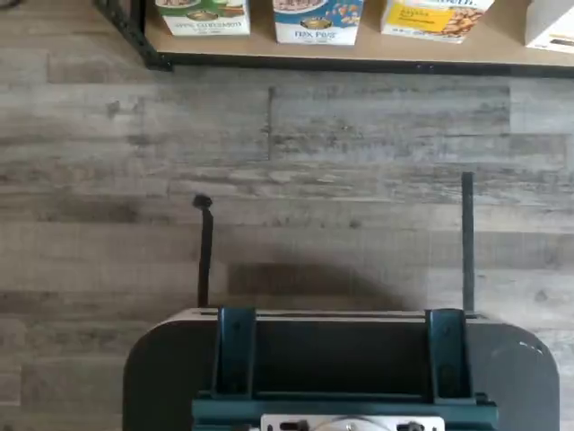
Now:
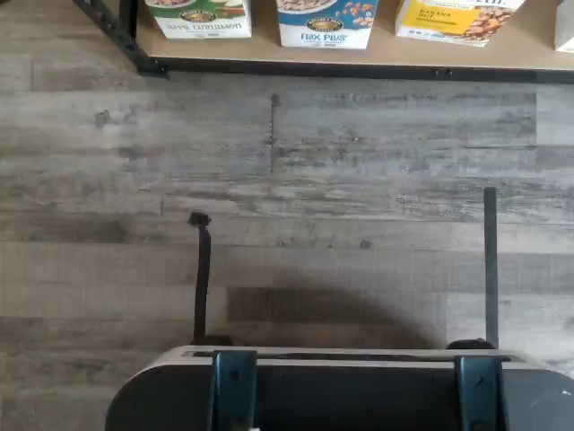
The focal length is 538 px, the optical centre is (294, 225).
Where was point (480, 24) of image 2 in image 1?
[455, 23]
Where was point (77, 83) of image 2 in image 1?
[90, 76]
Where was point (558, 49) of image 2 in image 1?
[527, 46]
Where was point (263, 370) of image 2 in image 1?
[261, 324]
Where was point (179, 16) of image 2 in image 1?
[185, 15]
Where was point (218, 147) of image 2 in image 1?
[219, 135]
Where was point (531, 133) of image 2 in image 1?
[505, 122]
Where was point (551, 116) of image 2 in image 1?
[523, 107]
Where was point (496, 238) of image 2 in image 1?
[472, 218]
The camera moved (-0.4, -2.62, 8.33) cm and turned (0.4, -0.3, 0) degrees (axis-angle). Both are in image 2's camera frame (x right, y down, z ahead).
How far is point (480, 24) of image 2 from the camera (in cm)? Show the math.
Same point in image 1: (455, 23)
Lens distortion: small
Corrected for the turn = (455, 23) rotated by (-0.4, 0.3, 0) degrees = (458, 27)
Parallax in x = 458 - 480 = -22 px
Pixels from centre = 458 - 294 = 164 px
Depth = (focal length × move right - pixels from centre × move ahead) / parallax = (538 × (-0.4) - 164 × 8.33) / (-22) = (-215.2 - 1366.12) / (-22) = -1581.32 / (-22) = 71.9 cm
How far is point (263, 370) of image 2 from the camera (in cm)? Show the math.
Same point in image 1: (261, 324)
Lens distortion: small
Corrected for the turn = (261, 324) rotated by (-0.4, 0.3, 0) degrees = (264, 328)
Parallax in y = 328 - 370 = -42 px
Pixels from centre = 328 - 225 = 103 px
Depth = (focal length × move down - pixels from centre × move ahead) / parallax = (538 × (-2.62) - 103 × 8.33) / (-42) = (-1409.56 - 857.99) / (-42) = -2267.55 / (-42) = 54.0 cm
